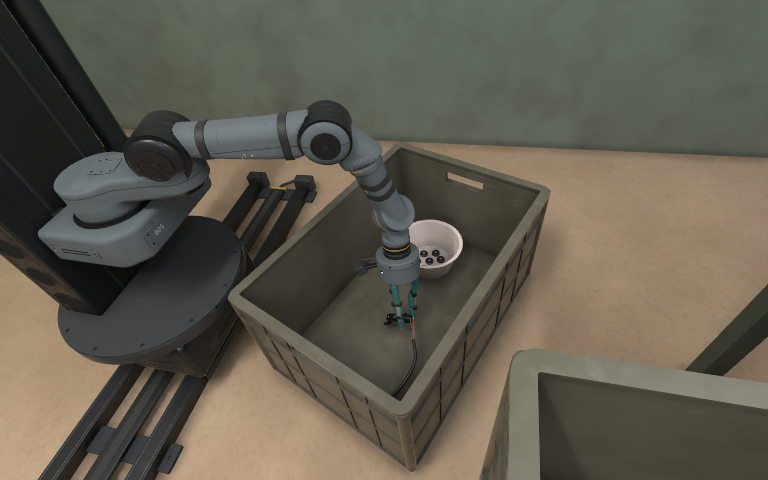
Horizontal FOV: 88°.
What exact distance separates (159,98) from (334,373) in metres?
1.773

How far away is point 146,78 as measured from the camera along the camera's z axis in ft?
5.937

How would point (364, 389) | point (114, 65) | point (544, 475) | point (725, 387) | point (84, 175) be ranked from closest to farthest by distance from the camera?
1. point (725, 387)
2. point (544, 475)
3. point (364, 389)
4. point (84, 175)
5. point (114, 65)

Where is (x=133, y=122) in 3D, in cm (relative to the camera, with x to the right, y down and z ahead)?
(-126.4, -59.3, 202.5)

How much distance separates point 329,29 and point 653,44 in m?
1.077

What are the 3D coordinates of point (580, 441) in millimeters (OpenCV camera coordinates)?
(202, 207, 413)

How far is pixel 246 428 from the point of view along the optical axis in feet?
3.138

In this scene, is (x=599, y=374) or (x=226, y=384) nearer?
(x=599, y=374)

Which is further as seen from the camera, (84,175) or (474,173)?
(474,173)

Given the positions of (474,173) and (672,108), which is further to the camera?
(672,108)

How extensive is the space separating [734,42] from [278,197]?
5.083ft

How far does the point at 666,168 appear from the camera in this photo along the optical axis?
4.751 feet

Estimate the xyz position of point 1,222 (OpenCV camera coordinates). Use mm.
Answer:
(-673, -31, 706)

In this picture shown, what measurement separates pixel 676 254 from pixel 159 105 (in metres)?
2.169

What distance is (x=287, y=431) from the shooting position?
94.2 cm

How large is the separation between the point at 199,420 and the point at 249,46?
4.425 ft

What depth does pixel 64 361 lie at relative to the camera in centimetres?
113.7

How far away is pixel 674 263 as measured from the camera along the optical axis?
1.161 m

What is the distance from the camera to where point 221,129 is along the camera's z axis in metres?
0.678

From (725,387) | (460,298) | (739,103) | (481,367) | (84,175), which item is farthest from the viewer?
(739,103)

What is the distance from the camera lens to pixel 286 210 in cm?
143.5

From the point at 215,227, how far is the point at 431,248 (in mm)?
625

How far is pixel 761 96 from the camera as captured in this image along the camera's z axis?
1299 mm
